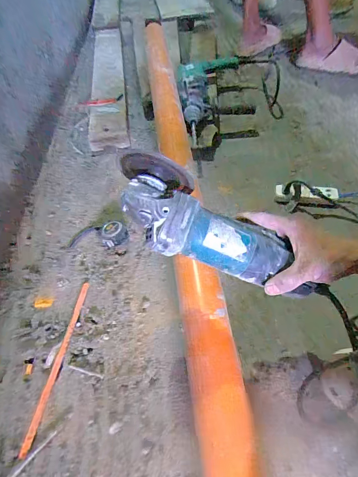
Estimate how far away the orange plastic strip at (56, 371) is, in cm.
56.2
